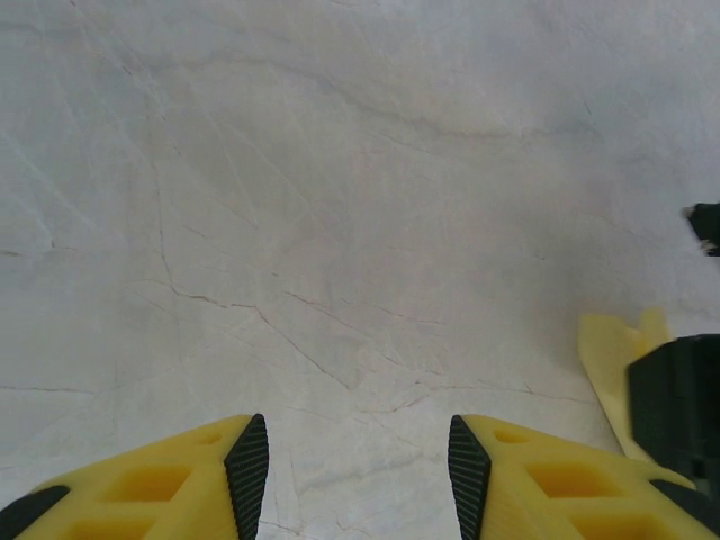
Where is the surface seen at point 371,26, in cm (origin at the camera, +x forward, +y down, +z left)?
(23.8, -13.3, -1.0)

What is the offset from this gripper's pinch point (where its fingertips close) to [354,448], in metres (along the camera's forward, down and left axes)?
(0.119, 0.050, 0.000)

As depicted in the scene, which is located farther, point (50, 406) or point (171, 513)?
point (50, 406)

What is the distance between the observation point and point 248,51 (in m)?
0.210

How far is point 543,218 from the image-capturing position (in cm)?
27.3

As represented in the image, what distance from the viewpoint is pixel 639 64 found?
0.323 meters

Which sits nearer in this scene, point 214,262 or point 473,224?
point 214,262

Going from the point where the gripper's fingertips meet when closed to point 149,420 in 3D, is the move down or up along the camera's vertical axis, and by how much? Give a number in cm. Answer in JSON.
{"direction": "down", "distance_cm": 2.5}

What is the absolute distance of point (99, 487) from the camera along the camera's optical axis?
62 millimetres

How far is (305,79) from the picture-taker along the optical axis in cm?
22.0

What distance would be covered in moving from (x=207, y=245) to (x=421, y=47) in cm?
16.4

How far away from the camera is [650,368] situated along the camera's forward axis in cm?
20.9

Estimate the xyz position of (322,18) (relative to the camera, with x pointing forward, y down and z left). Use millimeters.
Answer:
(227, -131, 16)

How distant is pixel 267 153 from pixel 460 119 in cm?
11.7

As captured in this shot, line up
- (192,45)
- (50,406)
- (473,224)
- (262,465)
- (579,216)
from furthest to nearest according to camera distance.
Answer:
(579,216) → (473,224) → (192,45) → (50,406) → (262,465)

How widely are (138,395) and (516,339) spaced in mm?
198

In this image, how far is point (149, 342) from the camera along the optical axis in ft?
0.596

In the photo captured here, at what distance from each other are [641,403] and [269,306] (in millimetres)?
187

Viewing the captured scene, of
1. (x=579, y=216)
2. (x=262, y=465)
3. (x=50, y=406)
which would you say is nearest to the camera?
(x=262, y=465)

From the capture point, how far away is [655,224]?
31.3 cm

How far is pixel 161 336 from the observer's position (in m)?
0.183

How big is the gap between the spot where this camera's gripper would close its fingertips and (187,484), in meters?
0.039

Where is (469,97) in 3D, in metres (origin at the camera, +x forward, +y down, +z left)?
(0.259, -0.103, -0.068)

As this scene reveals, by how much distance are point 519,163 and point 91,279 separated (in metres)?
0.237

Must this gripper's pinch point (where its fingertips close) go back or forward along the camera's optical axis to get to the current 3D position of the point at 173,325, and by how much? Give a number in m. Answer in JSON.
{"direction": "forward", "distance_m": 0.093}

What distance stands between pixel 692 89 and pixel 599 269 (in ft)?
0.619
